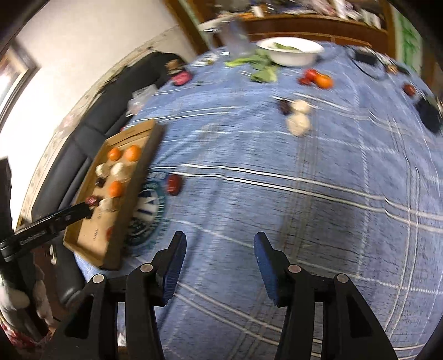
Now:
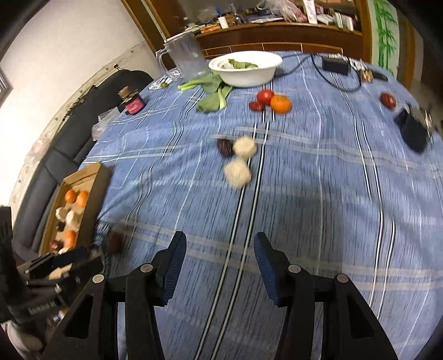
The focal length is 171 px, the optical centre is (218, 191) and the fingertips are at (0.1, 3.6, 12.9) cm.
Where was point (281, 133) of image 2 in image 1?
[327, 102]
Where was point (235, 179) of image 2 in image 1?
[299, 128]
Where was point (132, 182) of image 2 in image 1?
[191, 134]
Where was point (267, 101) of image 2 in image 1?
[312, 78]
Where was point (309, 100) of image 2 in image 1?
[346, 81]
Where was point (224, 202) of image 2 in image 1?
[289, 145]
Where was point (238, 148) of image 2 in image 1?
[296, 107]
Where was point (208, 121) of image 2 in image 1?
[264, 88]
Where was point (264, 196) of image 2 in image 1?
[321, 143]
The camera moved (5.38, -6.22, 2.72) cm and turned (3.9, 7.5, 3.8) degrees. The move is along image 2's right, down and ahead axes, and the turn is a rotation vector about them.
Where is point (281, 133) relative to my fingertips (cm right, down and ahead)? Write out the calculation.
In image 1: (327, 102)
Lens distortion: too large to triangulate
Depth ≈ 20.8 cm
Right of the camera ≈ 8.4 cm
Down from the camera ≈ -7.7 cm
From the fingertips = (right, down, depth) − fingertips = (8.4, -7.7, 20.8) − (0.1, 3.6, 12.9) = (8.3, -11.3, 7.9) cm
Between the fingers? no
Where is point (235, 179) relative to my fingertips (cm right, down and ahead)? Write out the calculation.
In image 1: (299, 128)
Lens distortion: too large to triangulate
Depth ≈ 17.5 cm
Right of the camera = (x − centre x) × depth ÷ focal length = (235 − 218) × 17.5 ÷ 171 = 1.7 cm
Down from the camera = (y − centre y) × depth ÷ focal length = (179 − 191) × 17.5 ÷ 171 = -1.2 cm
From the fingertips = (right, down, depth) − fingertips = (1.7, -1.2, 17.5) − (0.1, 3.6, 12.9) = (1.6, -4.8, 4.6) cm
Between the fingers? no
